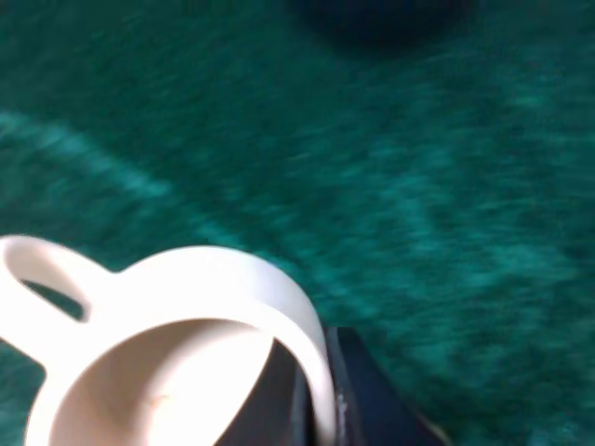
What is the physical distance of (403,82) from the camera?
0.267m

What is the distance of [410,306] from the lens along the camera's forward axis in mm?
292

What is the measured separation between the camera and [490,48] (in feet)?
0.893

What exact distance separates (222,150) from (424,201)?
0.340ft

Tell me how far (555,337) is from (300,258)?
0.153 m

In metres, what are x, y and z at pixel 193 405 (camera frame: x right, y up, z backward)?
(-0.023, -0.041, -0.129)

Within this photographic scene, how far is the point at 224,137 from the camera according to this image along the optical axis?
0.256 m

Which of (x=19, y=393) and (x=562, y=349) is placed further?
(x=562, y=349)

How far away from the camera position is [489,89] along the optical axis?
0.906 ft

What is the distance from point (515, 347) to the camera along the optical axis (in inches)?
12.18

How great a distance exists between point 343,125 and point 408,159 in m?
0.037

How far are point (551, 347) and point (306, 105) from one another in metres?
0.192

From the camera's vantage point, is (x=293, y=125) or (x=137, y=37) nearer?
(x=137, y=37)

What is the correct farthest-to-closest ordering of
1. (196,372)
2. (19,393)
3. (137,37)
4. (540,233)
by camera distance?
(540,233)
(19,393)
(137,37)
(196,372)

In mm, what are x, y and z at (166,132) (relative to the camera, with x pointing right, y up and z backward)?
(-57, 42, -250)

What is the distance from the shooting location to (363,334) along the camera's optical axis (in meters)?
0.290

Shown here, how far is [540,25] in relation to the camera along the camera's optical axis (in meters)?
0.275
